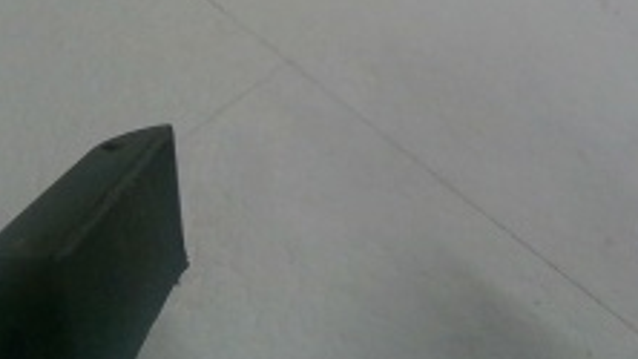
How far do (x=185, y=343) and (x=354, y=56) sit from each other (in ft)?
0.285

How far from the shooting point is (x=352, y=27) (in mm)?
178

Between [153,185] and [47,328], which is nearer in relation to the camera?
[47,328]

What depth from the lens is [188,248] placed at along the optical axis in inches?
5.73

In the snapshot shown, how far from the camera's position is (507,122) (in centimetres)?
16.0

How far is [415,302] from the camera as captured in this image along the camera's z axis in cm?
13.7

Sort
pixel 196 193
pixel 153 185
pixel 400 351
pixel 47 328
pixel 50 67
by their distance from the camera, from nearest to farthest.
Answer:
pixel 47 328
pixel 153 185
pixel 400 351
pixel 196 193
pixel 50 67

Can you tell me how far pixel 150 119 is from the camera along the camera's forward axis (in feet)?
0.537

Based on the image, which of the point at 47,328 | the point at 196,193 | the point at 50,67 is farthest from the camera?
the point at 50,67

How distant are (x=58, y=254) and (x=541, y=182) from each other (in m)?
0.118

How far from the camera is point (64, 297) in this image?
0.218ft

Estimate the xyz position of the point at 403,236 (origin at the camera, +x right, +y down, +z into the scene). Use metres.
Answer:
(0.020, 0.013, 0.145)

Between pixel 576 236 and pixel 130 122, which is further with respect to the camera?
pixel 130 122

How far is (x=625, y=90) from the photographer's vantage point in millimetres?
165

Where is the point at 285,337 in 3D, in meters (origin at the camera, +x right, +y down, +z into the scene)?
(-0.007, 0.033, 0.135)

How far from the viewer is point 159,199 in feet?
0.305

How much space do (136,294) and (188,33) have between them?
111 mm

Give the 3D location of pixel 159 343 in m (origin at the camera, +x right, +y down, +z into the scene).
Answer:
(-0.033, 0.034, 0.135)

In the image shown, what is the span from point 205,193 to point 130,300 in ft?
0.231

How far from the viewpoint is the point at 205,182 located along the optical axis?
154mm

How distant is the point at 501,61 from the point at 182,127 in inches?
3.49
